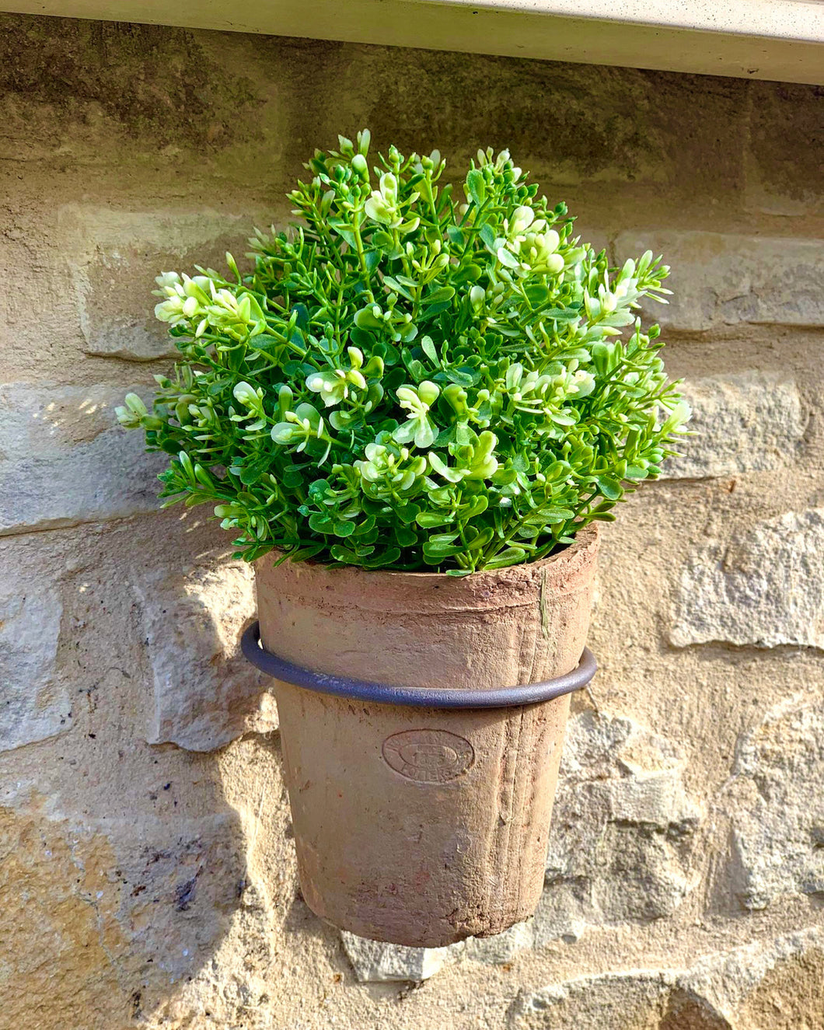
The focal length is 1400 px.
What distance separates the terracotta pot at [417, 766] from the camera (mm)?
About 626 mm

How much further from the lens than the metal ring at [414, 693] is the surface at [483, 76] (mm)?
About 137 mm

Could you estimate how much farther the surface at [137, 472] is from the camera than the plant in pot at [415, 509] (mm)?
About 119 mm

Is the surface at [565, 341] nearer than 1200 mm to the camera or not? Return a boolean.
True

